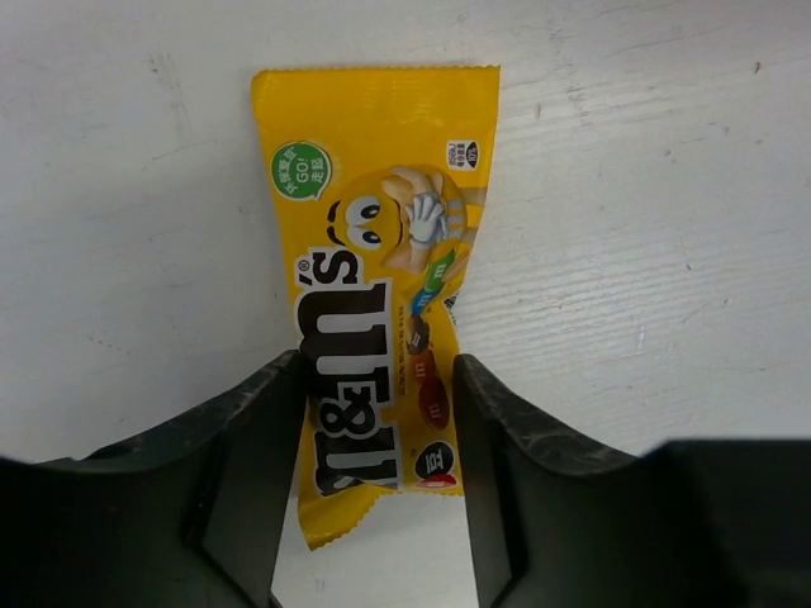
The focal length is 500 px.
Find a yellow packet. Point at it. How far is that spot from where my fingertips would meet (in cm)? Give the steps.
Where the fingertips would meet: pixel (377, 364), depth: about 14.9 cm
Yellow packet: pixel (380, 190), depth: about 13.2 cm
Forward = object depth - fingertip depth = 13.2 - 14.9 = -1.7 cm
Right of the fingertips: about 0.1 cm
Down from the fingertips: about -4.8 cm
Total distance = sqrt(forward^2 + right^2 + down^2) = sqrt((-1.7)^2 + 0.1^2 + (-4.8)^2) = 5.1 cm
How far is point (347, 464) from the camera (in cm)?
14.3
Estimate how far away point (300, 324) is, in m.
0.139
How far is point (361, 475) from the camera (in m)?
0.144
